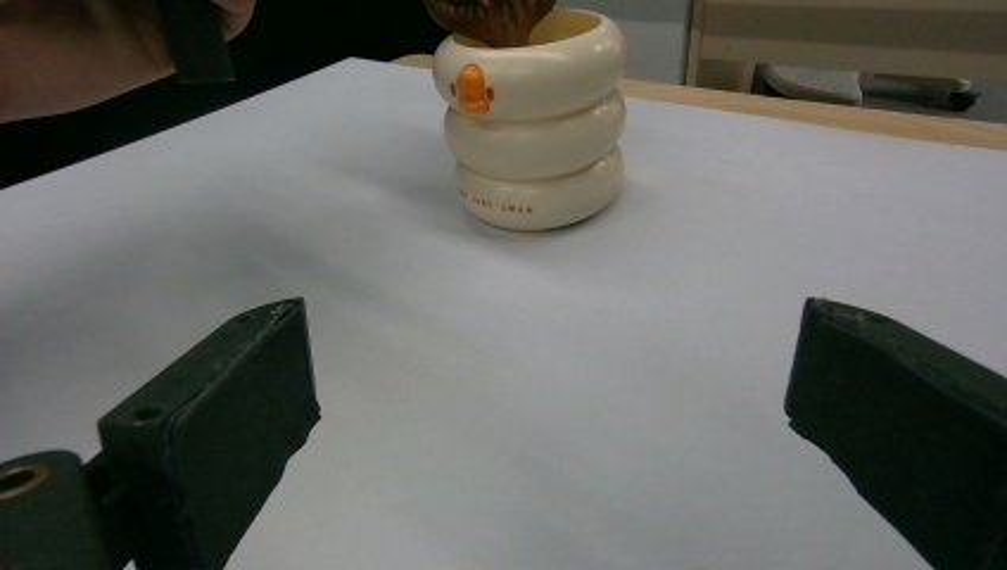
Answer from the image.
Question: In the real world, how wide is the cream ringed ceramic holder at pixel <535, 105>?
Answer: Approximately 9.5 centimeters

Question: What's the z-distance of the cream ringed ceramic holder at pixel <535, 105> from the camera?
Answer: Approximately 24.6 centimeters

